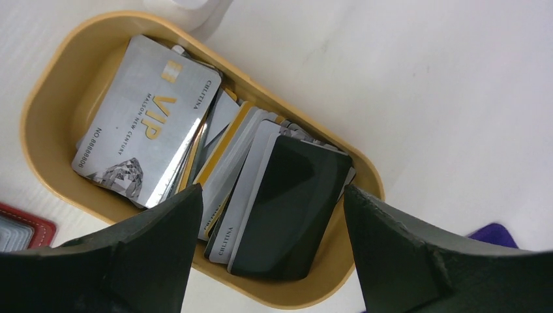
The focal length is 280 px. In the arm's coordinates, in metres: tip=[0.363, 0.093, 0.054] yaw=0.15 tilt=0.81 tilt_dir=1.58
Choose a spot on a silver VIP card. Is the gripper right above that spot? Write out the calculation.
Silver VIP card: pixel (137, 139)
Going straight down, the gripper lands at: (268, 184)
Offset right in the image ≈ -0.073 m
Offset up in the image ≈ 0.026 m
Image right, in the arm's axes = (cos(yaw), sin(yaw)) = (cos(0.15), sin(0.15)) = (0.989, 0.149)
Image up, in the arm's axes = (-sin(yaw), cos(yaw)) = (-0.149, 0.989)
Move = offset right · image right + offset up · image up = -0.073 · (0.989, 0.149) + 0.026 · (-0.149, 0.989) = (-0.076, 0.015) m
New position = tip + move = (0.363, 0.093) + (-0.076, 0.015) = (0.287, 0.108) m
Distance to move = √((-0.076)² + 0.015²) = 0.077 m
Lined up (within 0.02 m)? 0.077 ≥ 0.02, so no
